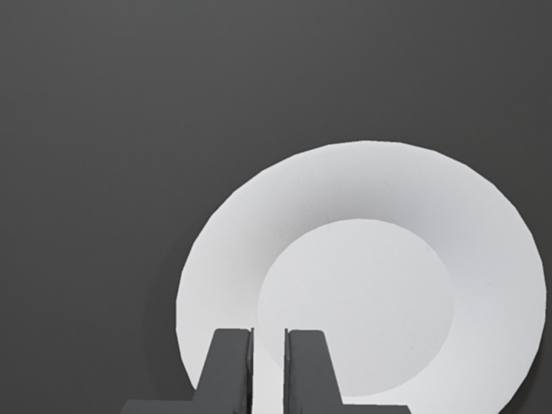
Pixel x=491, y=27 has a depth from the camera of 0.183 m.
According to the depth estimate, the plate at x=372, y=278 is 0.208 m from the camera.
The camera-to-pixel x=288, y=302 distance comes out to 0.211 m.
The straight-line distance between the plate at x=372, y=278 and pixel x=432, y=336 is 0.044 m.
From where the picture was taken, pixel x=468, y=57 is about 0.186 m away.
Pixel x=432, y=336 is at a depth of 0.216 m.
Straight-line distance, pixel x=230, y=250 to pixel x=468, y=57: 0.130 m.
